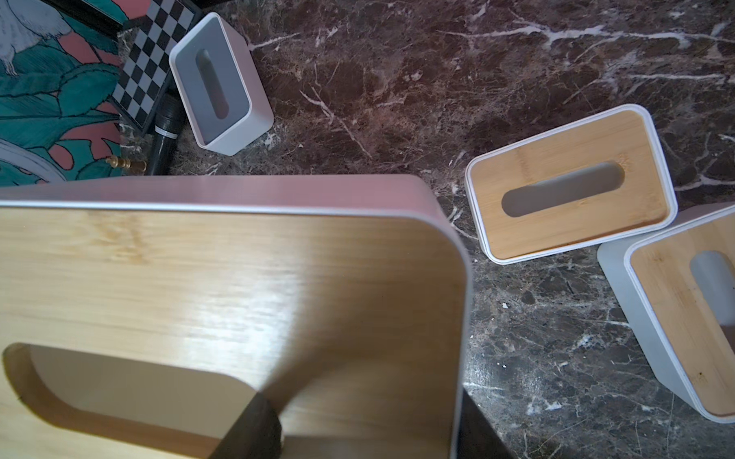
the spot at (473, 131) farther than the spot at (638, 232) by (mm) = 99
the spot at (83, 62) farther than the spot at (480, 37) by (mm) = 187
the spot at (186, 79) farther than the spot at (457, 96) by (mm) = 73
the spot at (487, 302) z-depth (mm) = 389
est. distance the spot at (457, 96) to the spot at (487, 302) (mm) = 273
